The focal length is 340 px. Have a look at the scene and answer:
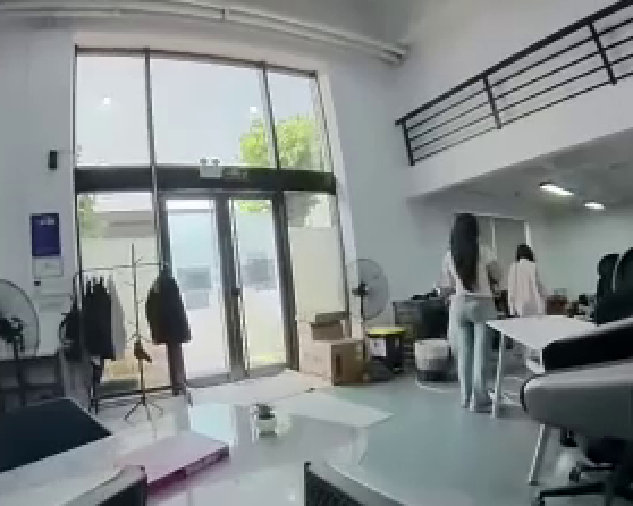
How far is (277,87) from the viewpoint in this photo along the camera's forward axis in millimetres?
4978

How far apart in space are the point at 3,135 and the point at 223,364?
3.708 m

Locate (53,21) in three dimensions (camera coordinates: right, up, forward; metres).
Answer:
(-2.996, 3.056, 3.086)

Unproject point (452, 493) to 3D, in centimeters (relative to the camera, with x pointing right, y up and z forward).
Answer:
(78.8, -122.2, 157.3)

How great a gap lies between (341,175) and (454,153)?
1678mm

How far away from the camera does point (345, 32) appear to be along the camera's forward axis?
4.927m

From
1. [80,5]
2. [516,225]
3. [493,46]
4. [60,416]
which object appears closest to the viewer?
[60,416]

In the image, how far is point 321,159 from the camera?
204.31 inches

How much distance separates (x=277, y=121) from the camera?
15.955 ft

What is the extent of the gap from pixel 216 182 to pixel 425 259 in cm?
346.4

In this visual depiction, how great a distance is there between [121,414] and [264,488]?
9.856ft

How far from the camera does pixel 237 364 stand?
400.8 centimetres

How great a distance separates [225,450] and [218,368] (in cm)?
343.6

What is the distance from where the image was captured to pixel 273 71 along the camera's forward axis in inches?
196.51

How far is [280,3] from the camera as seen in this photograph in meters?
4.513

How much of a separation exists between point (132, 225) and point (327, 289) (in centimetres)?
275.2

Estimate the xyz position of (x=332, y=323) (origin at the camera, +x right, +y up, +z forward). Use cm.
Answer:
(21.8, -88.8, 436.3)

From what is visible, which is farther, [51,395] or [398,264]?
[398,264]

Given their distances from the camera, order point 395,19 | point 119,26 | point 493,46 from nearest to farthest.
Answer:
point 119,26, point 493,46, point 395,19

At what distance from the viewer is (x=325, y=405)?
10.339 ft

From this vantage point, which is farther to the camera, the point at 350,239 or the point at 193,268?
the point at 350,239

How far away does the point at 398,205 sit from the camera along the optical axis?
551.9 centimetres

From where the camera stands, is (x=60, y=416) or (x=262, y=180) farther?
(x=262, y=180)
